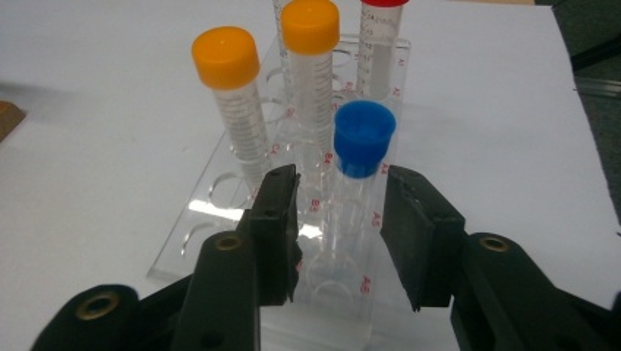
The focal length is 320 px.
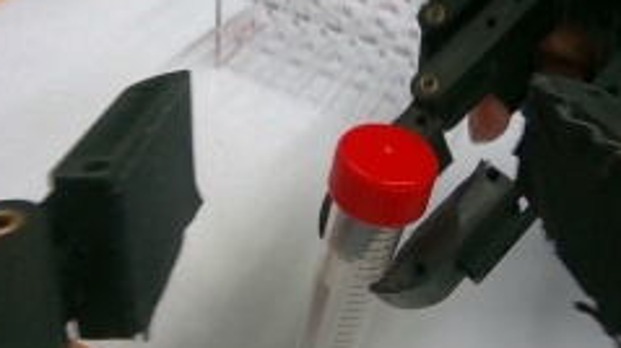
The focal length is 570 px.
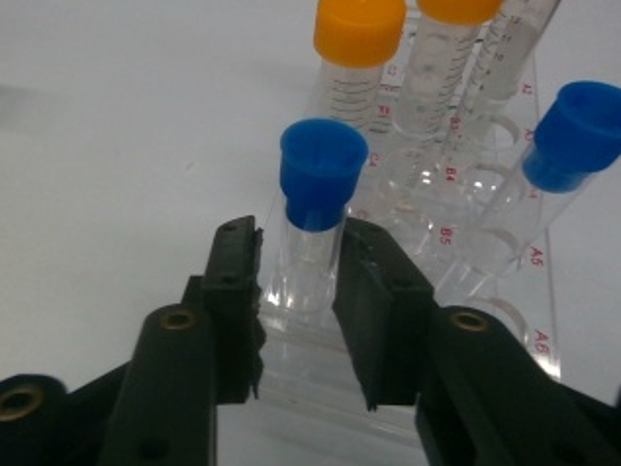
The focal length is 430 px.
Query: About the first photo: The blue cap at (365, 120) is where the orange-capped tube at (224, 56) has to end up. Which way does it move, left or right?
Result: right
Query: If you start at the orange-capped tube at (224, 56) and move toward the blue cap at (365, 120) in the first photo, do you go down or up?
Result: down
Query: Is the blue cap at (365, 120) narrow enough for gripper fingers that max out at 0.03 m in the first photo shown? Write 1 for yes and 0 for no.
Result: 1
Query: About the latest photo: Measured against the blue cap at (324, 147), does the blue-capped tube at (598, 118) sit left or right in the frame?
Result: right
